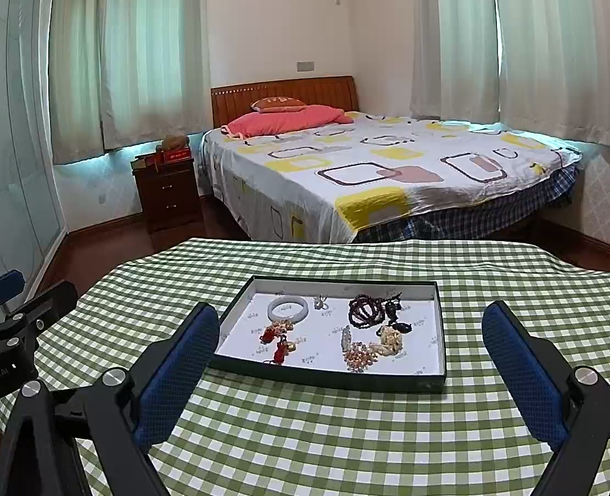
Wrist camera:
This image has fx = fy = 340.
The camera is separated from the point at <72, 89> by 1.89m.
From where the picture was taken, the point at <212, 161> is about 2.20m away.
Taking depth into account, the point at <72, 89> and the point at <238, 21> are 1.48m apart.
The point at <238, 21> has a depth from the camera of 2.34m.
